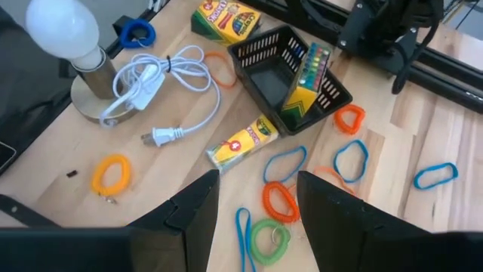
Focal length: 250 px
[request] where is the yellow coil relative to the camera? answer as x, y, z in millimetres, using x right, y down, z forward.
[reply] (-163, 46, 309)
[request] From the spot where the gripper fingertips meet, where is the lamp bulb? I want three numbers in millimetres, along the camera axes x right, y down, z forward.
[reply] (-172, -121, 114)
